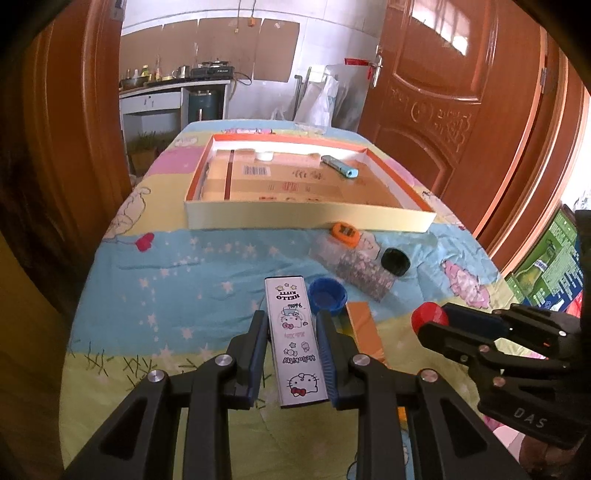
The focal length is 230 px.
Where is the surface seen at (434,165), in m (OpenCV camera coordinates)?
(0.488, -0.320, 0.628)

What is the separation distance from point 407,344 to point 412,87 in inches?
37.65

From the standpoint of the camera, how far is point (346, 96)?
1378 millimetres

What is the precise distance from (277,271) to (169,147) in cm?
37.2

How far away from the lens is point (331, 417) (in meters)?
0.114

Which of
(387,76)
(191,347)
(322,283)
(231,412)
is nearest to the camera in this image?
(231,412)

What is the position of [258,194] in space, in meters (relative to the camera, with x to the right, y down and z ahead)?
(-0.043, -0.077, 0.261)

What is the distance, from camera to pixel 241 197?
25.1cm

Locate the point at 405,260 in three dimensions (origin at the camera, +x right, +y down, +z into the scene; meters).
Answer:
(0.113, 0.002, 0.211)

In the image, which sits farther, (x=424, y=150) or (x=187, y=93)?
(x=187, y=93)

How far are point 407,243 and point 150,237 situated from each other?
28.1cm

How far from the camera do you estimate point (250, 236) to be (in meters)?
0.213

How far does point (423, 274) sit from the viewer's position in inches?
8.46

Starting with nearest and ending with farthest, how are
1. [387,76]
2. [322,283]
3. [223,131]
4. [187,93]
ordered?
[322,283]
[223,131]
[387,76]
[187,93]

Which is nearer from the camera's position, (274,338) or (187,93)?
(274,338)

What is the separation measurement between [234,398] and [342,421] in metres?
0.087

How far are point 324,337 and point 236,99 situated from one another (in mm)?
2145

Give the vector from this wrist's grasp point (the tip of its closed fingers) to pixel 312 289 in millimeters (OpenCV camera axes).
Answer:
(14, -11, 39)

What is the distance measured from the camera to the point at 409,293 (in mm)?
194

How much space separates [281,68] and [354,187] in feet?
6.584

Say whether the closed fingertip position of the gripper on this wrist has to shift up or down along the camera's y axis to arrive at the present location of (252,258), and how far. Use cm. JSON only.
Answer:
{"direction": "up", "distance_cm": 3.4}

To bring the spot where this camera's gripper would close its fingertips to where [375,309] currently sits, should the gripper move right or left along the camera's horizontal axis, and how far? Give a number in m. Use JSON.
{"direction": "right", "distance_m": 0.068}

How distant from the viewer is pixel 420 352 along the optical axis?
152 millimetres

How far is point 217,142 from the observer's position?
0.344 m

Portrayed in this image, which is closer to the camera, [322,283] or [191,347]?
[191,347]

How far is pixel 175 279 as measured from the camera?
16.3cm

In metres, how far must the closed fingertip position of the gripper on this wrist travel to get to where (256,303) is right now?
0.044
